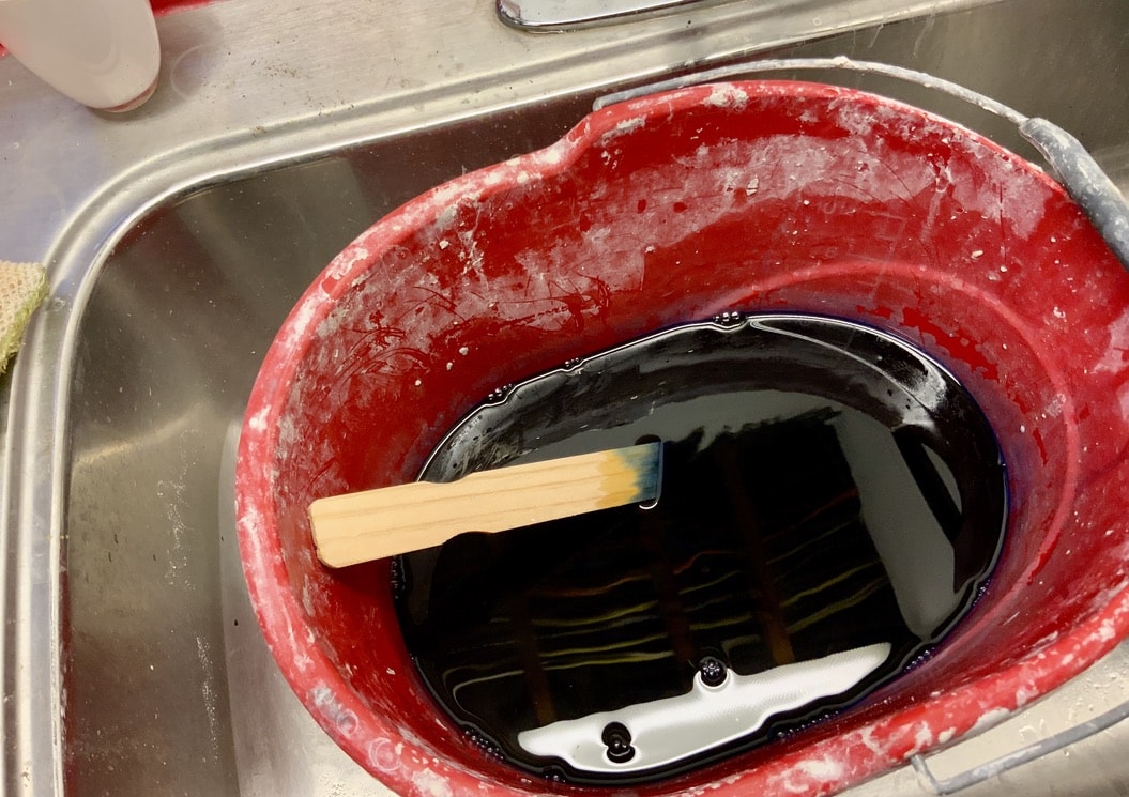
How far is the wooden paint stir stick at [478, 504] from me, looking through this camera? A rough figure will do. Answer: 43cm
